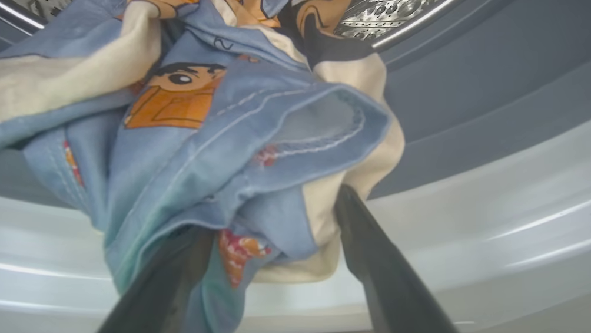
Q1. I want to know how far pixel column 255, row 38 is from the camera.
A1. 4.1 inches

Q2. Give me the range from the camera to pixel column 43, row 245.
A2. 5.1 inches

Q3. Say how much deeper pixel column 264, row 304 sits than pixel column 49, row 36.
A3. 2.2 inches

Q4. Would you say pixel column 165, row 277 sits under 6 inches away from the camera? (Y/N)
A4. Y

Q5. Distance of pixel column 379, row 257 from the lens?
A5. 2.8 inches

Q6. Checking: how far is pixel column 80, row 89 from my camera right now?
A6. 3.4 inches

